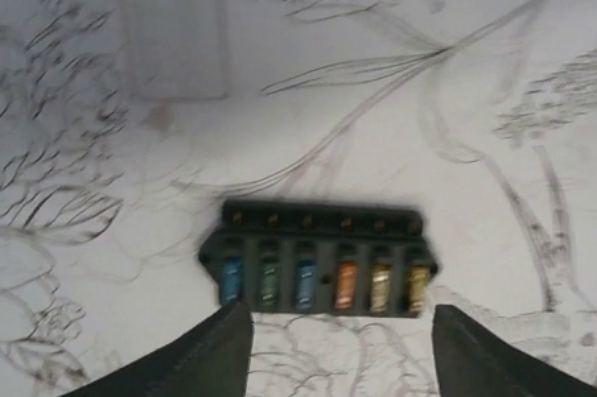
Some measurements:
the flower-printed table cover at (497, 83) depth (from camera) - 23.1 centimetres.
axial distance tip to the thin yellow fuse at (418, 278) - 5.0 centimetres.
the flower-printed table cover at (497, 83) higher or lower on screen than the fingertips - Higher.
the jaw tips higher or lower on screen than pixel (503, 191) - Lower.
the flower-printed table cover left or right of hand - Right.
